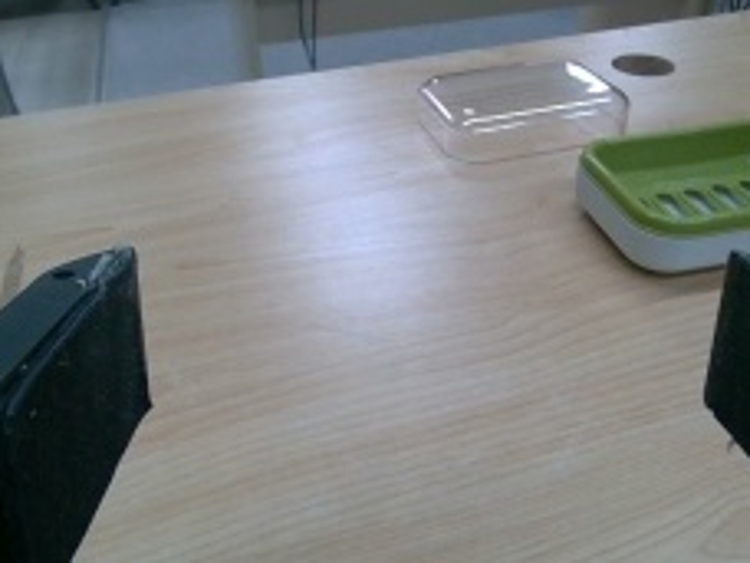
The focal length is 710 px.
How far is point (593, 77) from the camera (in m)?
0.501
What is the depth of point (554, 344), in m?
0.321
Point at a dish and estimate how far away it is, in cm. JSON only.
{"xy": [725, 186], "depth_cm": 39.2}
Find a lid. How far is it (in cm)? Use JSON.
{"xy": [521, 107], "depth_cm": 47.1}
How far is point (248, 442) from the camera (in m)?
0.285
